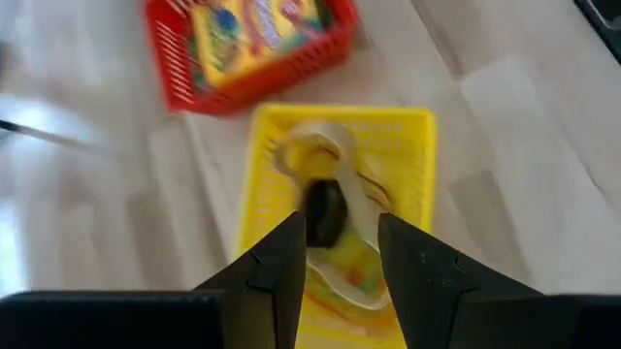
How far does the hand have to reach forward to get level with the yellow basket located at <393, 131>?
10 centimeters.

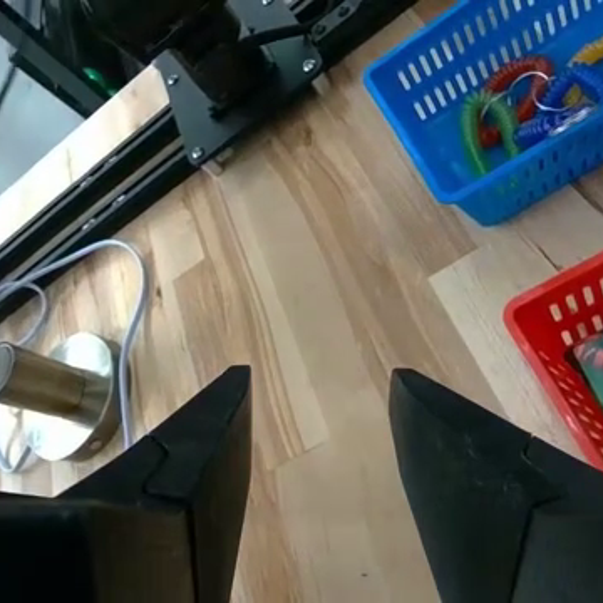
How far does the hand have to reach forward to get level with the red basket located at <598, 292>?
11 centimeters.

